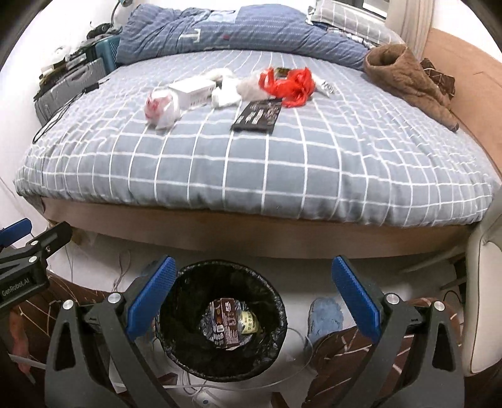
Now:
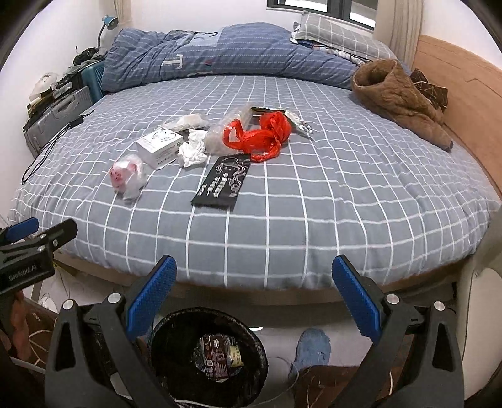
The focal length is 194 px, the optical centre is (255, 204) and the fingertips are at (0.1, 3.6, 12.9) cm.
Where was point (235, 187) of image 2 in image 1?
[271, 118]
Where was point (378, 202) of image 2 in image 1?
[395, 150]
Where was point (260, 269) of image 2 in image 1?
[299, 188]
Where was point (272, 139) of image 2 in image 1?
[300, 91]
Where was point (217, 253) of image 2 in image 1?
[256, 170]
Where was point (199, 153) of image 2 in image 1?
[234, 94]
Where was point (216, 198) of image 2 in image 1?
[255, 124]
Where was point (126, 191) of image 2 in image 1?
[161, 121]
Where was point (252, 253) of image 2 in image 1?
[292, 170]
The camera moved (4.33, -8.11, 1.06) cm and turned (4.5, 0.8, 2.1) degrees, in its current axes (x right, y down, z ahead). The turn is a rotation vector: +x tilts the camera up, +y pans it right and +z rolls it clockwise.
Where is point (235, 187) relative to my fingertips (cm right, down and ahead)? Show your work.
Same point in image 1: (271, 118)
Lens distortion: too large to triangulate
Depth ≈ 26.5 cm
Right of the camera = (x - centre x) * depth / focal length = (235 - 255) * 26.5 / 194 = -2.7 cm
Down from the camera = (y - centre y) * depth / focal length = (187 - 204) * 26.5 / 194 = -2.3 cm
From the fingertips = (right, down, depth) - fingertips = (-2.7, -2.3, 26.5) - (0.1, 3.6, 12.9) = (-2.8, -5.9, 13.6) cm
Between the fingers? no
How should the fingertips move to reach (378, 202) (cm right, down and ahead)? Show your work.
Same point in image 1: (395, 150)
Lens distortion: too large to triangulate
Depth ≈ 27.1 cm
Right of the camera ≈ 20.0 cm
Down from the camera ≈ -0.3 cm
From the fingertips = (right, down, depth) - fingertips = (20.0, -0.3, 27.1) - (0.1, 3.6, 12.9) = (19.9, -3.9, 14.2) cm
Between the fingers? no
